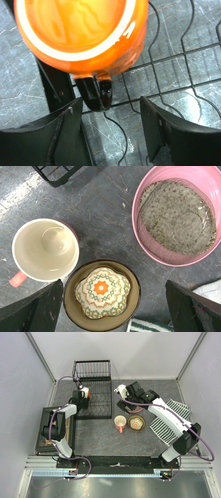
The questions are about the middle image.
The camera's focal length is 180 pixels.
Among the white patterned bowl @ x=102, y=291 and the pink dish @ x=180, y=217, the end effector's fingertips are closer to the white patterned bowl.
